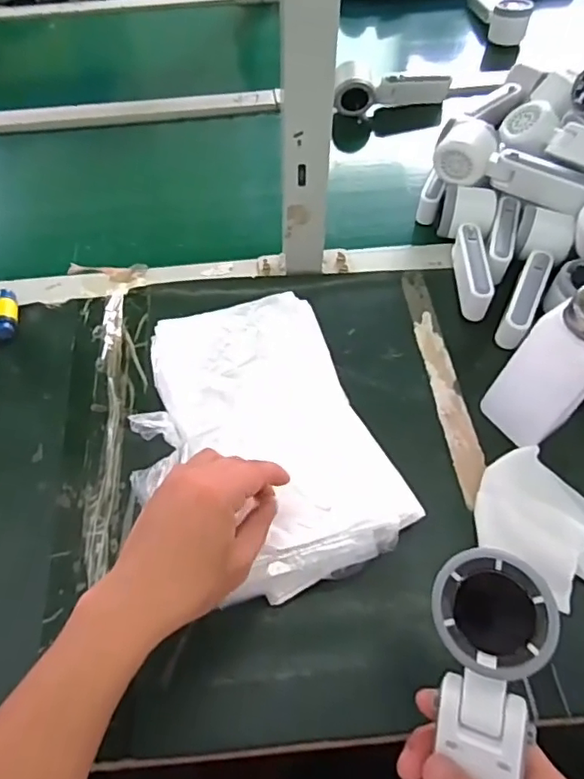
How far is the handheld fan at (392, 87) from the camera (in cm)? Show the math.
Opposite edges: (335, 80), (448, 96)
Real span ≈ 16.1 cm
Apparent span = √((448 - 335)² + (96 - 80)²) = 114 px
Focal length ≈ 570 px
Depth = focal length · real span / apparent span = 570 · 16.1 / 114 = 80.5 cm
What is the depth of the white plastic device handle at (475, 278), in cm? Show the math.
Opposite edges: (464, 224), (481, 321)
Real span ≈ 10.2 cm
Apparent span = √((481 - 464)² + (321 - 224)²) = 98 px
Depth = focal length · real span / apparent span = 570 · 10.2 / 98 = 59.3 cm
